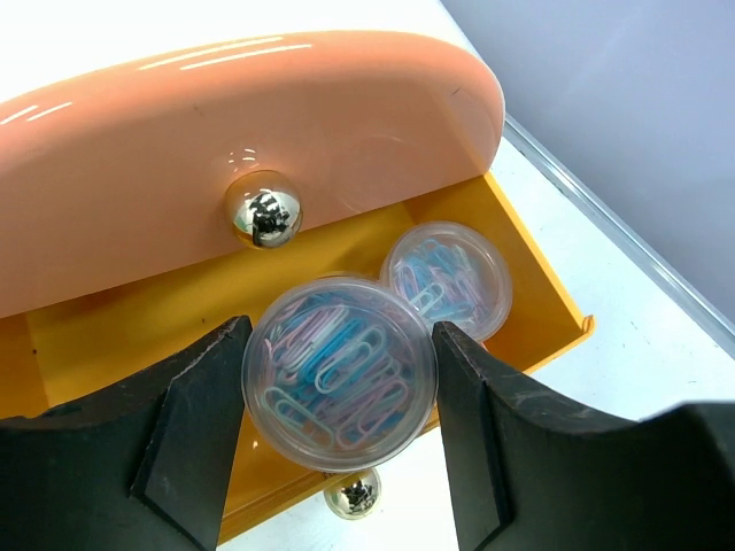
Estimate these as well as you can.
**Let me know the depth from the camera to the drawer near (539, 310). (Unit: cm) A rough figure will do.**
19 centimetres, roughly.

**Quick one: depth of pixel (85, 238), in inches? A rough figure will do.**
The depth is 5 inches.

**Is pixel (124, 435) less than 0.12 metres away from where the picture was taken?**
yes

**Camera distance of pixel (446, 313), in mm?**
I'd estimate 196 millimetres.

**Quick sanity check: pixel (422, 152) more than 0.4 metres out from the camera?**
no

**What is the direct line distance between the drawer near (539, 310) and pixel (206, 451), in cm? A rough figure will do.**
That's roughly 14 centimetres.

